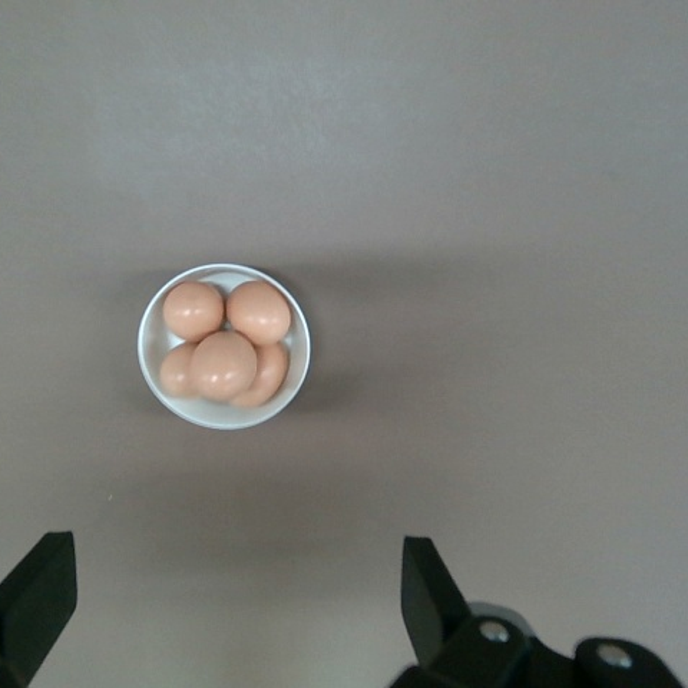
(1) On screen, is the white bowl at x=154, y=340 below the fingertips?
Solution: no
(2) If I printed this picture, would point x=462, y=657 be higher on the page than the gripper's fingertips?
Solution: no
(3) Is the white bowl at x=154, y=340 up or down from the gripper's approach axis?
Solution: up
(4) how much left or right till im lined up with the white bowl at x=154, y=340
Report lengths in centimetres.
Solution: 7.7 cm left
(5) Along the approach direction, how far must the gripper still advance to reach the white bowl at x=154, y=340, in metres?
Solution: roughly 0.241 m
